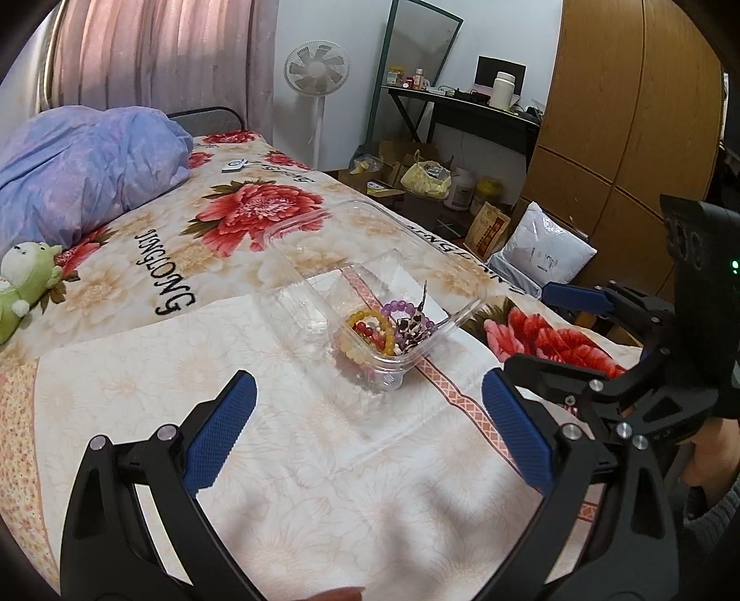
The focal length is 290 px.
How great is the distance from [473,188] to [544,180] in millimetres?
703

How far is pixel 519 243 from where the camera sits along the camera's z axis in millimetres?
1105

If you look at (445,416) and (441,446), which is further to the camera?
(445,416)

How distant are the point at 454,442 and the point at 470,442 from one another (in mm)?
15

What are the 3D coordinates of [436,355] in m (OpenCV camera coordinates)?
(0.073, 0.061, 0.295)

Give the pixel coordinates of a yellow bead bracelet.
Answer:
[370, 321]

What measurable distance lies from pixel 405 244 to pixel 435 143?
1.831 m

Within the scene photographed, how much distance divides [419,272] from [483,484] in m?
0.289

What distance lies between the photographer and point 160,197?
53.6 cm

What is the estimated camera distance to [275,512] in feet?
0.530

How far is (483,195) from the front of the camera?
165.6 cm

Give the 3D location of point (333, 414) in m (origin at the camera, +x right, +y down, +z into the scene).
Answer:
(-0.030, 0.102, 0.235)

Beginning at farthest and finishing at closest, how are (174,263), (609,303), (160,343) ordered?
(174,263)
(160,343)
(609,303)

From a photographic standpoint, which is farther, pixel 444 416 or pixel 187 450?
pixel 444 416

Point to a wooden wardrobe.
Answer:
[625, 116]

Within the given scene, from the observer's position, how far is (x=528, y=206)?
109.1 cm

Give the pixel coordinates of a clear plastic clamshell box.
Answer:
(456, 319)

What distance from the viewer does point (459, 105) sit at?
3.791 ft

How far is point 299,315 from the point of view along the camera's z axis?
314mm

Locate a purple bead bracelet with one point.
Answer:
[403,306]

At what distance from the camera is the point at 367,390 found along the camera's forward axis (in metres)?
0.258
